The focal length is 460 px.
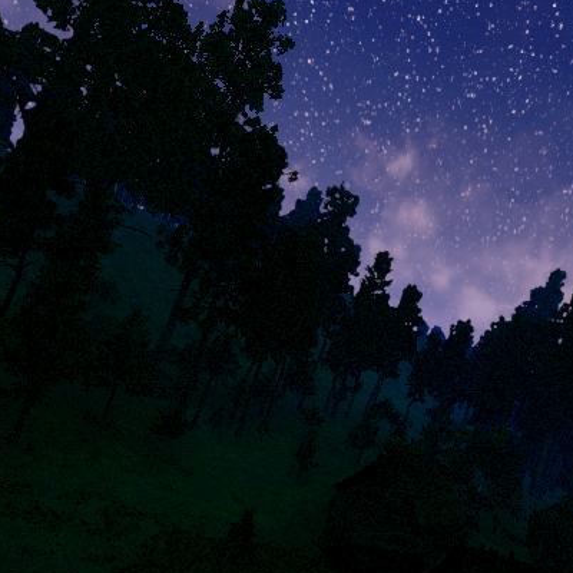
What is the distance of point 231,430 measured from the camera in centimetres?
6422

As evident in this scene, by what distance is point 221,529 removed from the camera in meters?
33.7

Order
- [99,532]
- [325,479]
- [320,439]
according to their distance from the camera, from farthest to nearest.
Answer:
[320,439], [325,479], [99,532]

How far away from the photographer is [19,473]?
33477 millimetres

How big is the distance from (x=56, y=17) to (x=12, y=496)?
5884cm

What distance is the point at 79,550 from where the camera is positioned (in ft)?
85.4

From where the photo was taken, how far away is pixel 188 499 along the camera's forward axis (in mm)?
37783

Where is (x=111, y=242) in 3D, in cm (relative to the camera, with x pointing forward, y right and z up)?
(6526, -2286, 494)

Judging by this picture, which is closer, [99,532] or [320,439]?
[99,532]

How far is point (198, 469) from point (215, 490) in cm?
534

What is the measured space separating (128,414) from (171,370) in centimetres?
2832

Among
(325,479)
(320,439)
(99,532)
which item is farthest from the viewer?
(320,439)

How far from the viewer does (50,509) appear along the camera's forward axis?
29927 millimetres

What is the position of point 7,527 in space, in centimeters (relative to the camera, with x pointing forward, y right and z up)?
(2657, -1582, -1418)

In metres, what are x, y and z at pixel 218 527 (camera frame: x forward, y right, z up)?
(33.79, -5.04, -18.82)

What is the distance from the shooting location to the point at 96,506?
3186 centimetres

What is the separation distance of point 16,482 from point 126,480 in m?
8.45

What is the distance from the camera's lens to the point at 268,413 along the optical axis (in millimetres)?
70167

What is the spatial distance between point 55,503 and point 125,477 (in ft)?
27.3

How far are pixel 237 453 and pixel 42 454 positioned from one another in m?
24.6

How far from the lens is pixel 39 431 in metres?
40.3

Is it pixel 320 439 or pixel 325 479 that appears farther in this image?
pixel 320 439
